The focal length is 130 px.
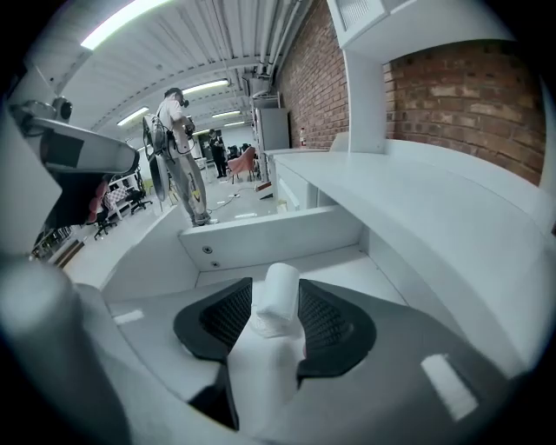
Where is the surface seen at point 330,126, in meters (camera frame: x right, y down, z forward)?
(0.519, -0.904, 1.059)

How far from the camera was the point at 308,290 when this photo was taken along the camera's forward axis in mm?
79

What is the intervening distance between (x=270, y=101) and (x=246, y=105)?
197.8 centimetres

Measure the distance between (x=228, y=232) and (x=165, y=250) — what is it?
0.281 ft

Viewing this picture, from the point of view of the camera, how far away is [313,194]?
0.194m

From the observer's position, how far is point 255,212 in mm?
1793

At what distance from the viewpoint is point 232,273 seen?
7.69 inches

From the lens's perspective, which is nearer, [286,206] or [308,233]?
[308,233]

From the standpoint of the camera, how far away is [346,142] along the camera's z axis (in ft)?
2.799

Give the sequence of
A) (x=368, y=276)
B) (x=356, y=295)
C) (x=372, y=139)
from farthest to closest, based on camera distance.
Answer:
(x=372, y=139) → (x=368, y=276) → (x=356, y=295)

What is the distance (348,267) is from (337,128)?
126.4 cm

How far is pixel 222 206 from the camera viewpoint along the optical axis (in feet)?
6.919

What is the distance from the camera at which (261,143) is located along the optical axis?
228.5 centimetres

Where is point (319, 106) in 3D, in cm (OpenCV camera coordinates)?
(46.0, -123.0, 112.2)

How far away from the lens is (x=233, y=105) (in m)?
3.520

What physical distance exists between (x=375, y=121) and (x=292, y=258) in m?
0.753

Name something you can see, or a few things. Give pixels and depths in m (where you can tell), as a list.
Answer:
- small white bottle (279, 299)
- open white desk drawer (269, 235): 0.178 m

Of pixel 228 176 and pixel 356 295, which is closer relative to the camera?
pixel 356 295
